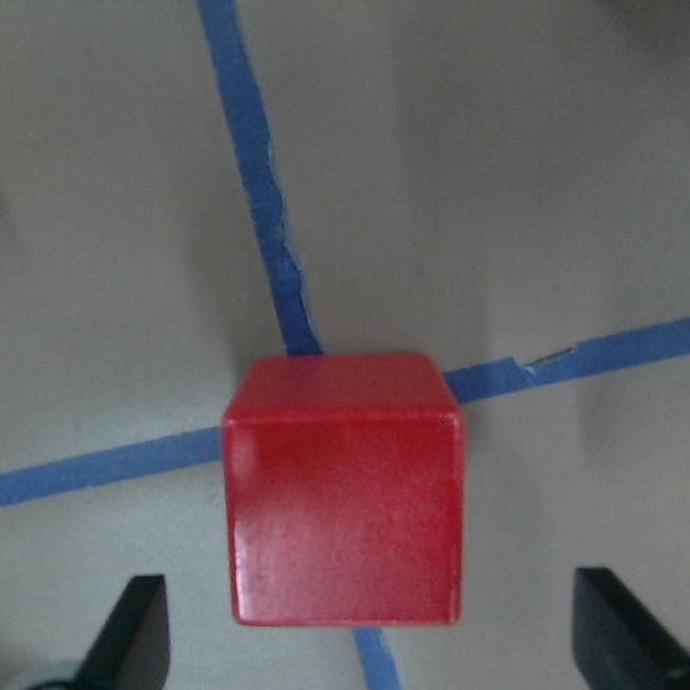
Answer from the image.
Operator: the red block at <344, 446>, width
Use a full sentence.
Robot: From the image, the width of the red block at <344, 446> is estimated at 4.8 centimetres.
